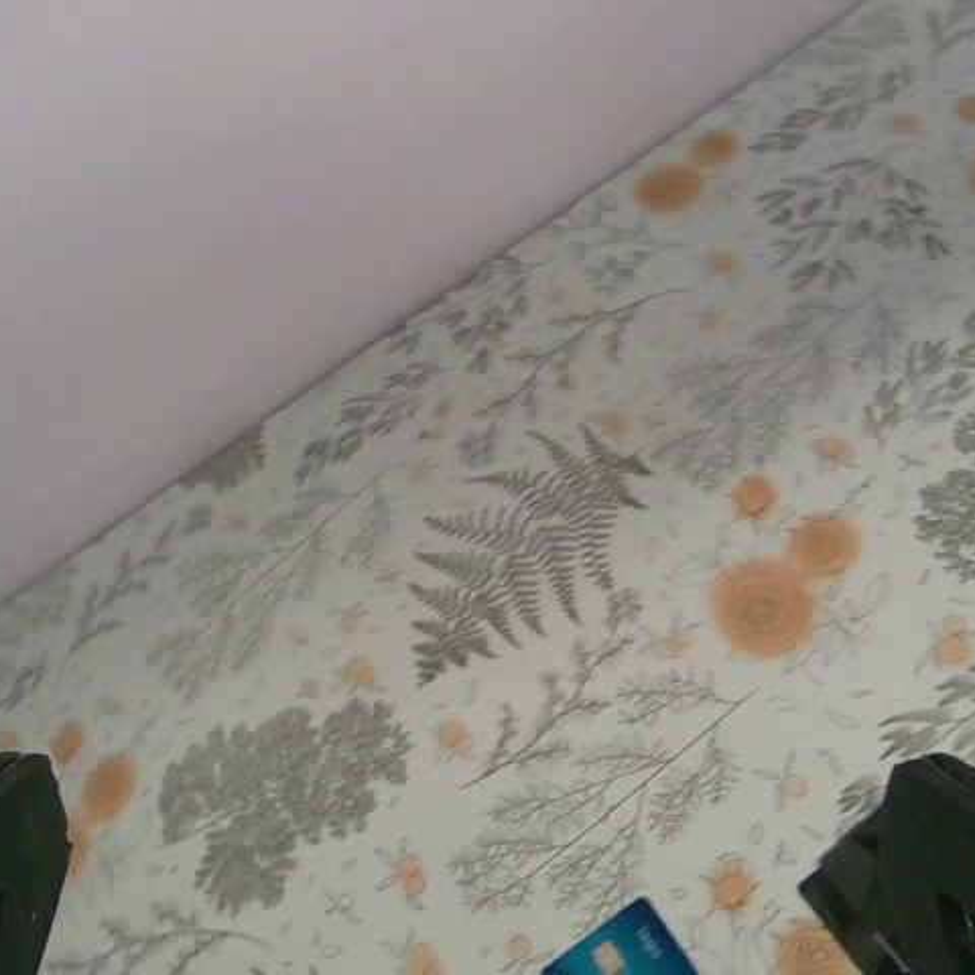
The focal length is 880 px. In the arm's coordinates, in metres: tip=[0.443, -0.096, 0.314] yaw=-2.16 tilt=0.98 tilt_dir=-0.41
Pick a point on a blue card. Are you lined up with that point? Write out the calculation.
Blue card: at (630, 933)
Spot straight below the gripper: (677, 932)
Gap right in the picture ≈ -0.018 m
Gap up in the picture ≈ 0.000 m
Picture right, in the arm's axes = (cos(yaw), sin(yaw)) = (cos(-2.16), sin(-2.16)) = (-0.556, -0.831)
Picture up, in the arm's axes = (-sin(yaw), cos(yaw)) = (0.831, -0.556)
Move = gap right × picture right + gap up × picture up = -0.018 × (-0.556, -0.831) + 0.000 × (0.831, -0.556) = (0.010, 0.015) m
Goal = tip + move = (0.443, -0.096) + (0.010, 0.015) = (0.453, -0.081) m
Length of the move = √(0.010² + 0.015²) = 0.018 m
Lined up (within 0.02 m)? 0.018 < 0.02, so yes
